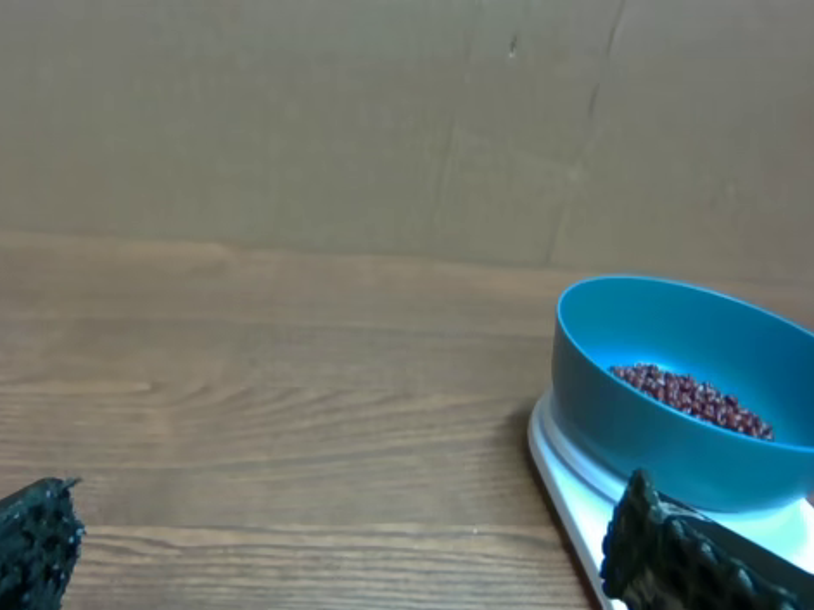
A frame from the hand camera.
Find the offset of the scale at pixel (790, 529) from the fingertip point, expressed in the gripper frame. Use a full sentence.
Answer:
Along the gripper's own axes, the scale at pixel (790, 529) is offset from the fingertips by 0.239 m to the right, 0.167 m down and 0.150 m forward.
Is the bowl at pixel (671, 325) inside 0.8 m of the manipulator's finger tips?
Answer:
yes
